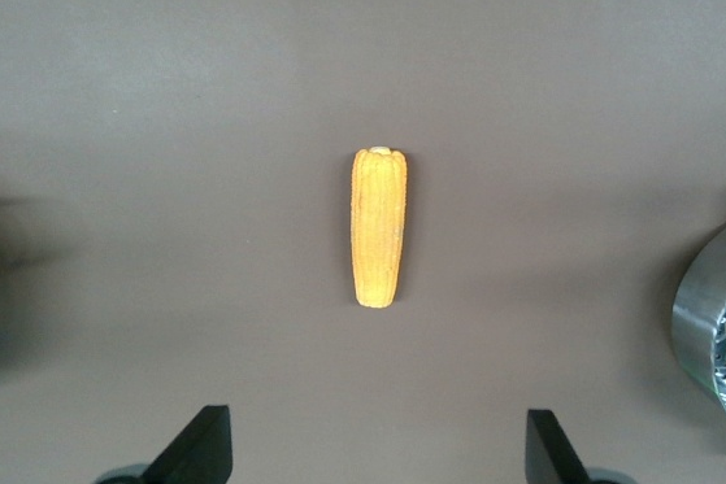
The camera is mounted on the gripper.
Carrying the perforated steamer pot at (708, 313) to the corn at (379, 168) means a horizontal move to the left in the frame.
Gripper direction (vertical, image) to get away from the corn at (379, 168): down.
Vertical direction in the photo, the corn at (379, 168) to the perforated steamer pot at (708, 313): down.
